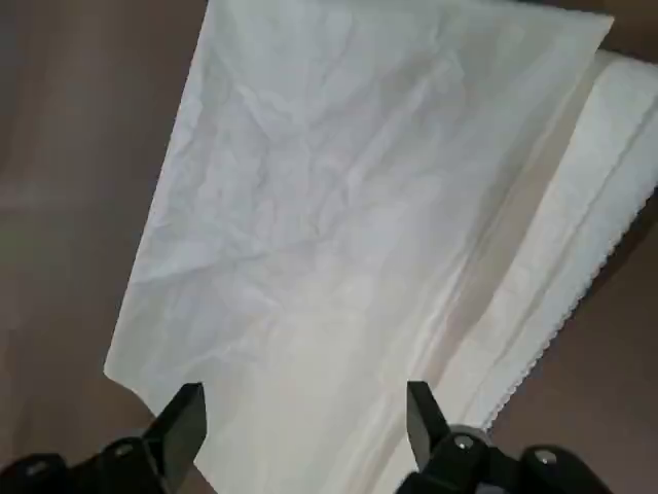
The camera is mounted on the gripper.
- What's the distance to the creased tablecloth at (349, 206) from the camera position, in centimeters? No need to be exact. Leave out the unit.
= 31
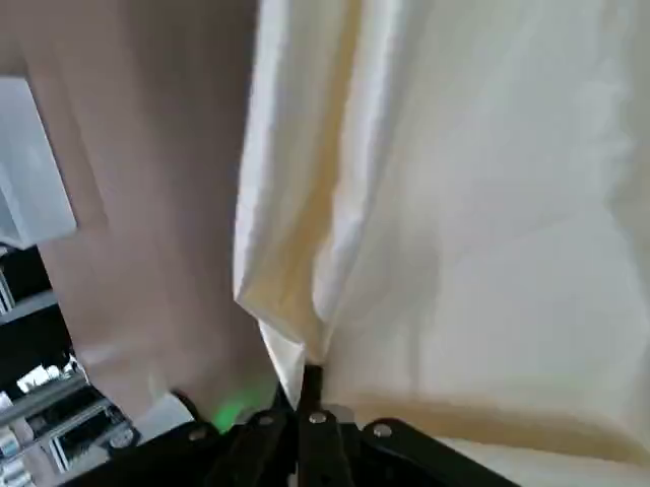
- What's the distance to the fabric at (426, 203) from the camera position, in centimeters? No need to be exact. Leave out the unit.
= 22
